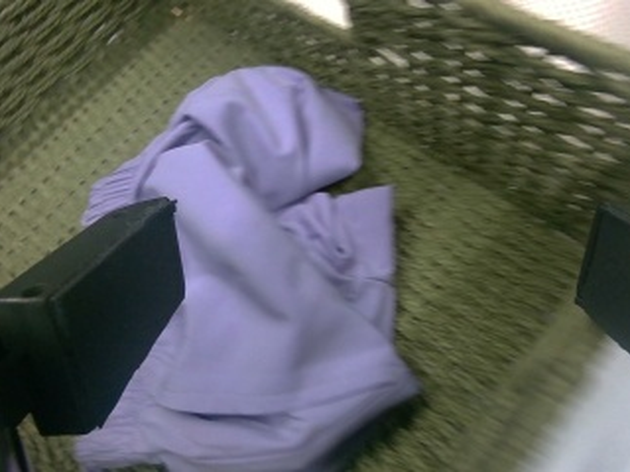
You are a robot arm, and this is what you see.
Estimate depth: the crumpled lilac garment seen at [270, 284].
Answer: Close to 0.177 m.
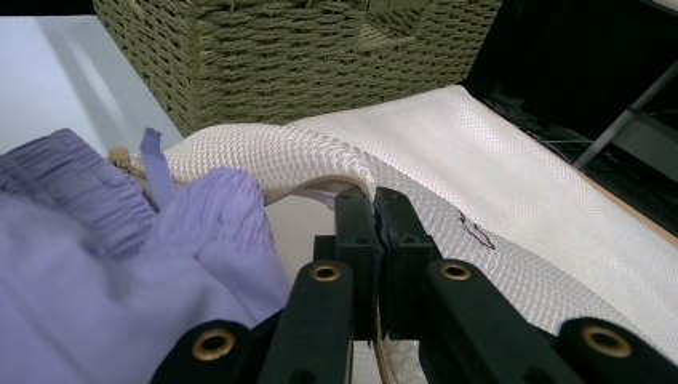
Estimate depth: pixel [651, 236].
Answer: Close to 0.328 m.
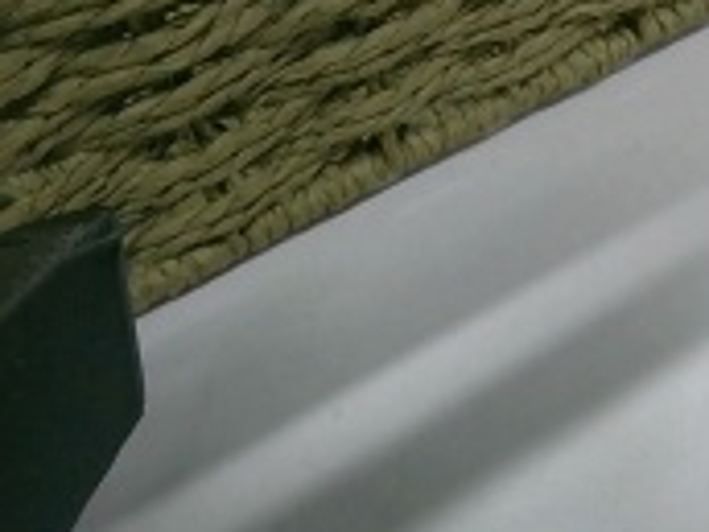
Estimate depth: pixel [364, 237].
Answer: Close to 0.150 m.
